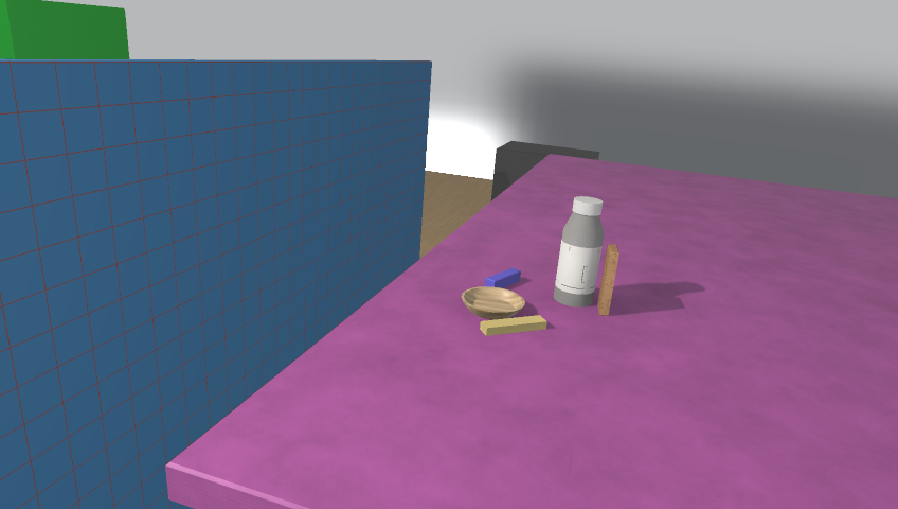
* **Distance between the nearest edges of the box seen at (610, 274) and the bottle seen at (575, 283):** 6 millimetres
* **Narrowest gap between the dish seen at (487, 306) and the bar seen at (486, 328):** 6 millimetres
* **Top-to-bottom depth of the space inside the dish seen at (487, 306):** 9 millimetres
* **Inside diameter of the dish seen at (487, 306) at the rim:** 61 millimetres
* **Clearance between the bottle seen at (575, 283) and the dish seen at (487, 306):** 49 millimetres
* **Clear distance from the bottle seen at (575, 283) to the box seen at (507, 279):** 47 millimetres
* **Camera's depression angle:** 19°
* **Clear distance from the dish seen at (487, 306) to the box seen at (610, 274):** 81 millimetres
